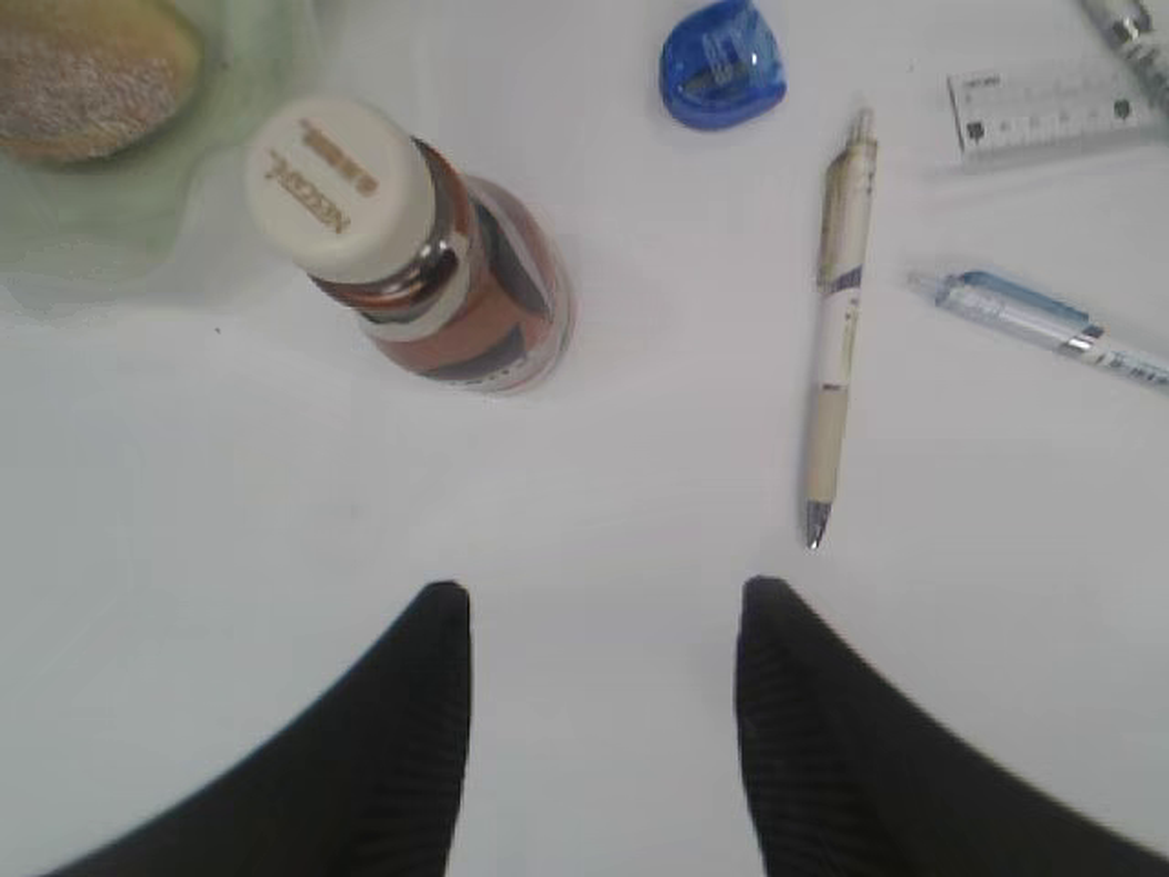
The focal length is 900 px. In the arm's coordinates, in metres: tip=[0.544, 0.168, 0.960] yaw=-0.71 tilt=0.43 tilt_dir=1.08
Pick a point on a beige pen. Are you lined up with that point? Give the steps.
Beige pen: pixel (853, 169)
Where the gripper would land: (648, 527)
Offset right in the image ≈ 0.068 m
Offset up in the image ≈ 0.120 m
Image right, in the arm's axes = (cos(yaw), sin(yaw)) = (cos(-0.71), sin(-0.71)) = (0.758, -0.652)
Image up, in the arm's axes = (-sin(yaw), cos(yaw)) = (0.652, 0.758)
Move = offset right × image right + offset up × image up = 0.068 × (0.758, -0.652) + 0.120 × (0.652, 0.758) = (0.130, 0.047) m
Target = tip + move = (0.544, 0.168) + (0.130, 0.047) = (0.674, 0.215) m
Distance to move = √(0.130² + 0.047²) = 0.138 m
Lined up (within 0.02 m)? 0.138 ≥ 0.02, so no
